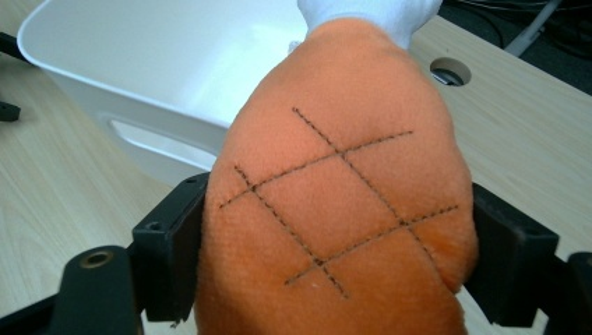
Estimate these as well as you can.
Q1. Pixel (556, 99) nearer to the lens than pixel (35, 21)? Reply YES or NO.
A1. NO

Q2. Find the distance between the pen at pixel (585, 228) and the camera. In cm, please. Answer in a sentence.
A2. I can't tell, because I don't see any pen.

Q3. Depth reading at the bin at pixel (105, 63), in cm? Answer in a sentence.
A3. The depth is 22.5 cm.

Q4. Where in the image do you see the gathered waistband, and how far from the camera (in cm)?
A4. I can't spot any gathered waistband.

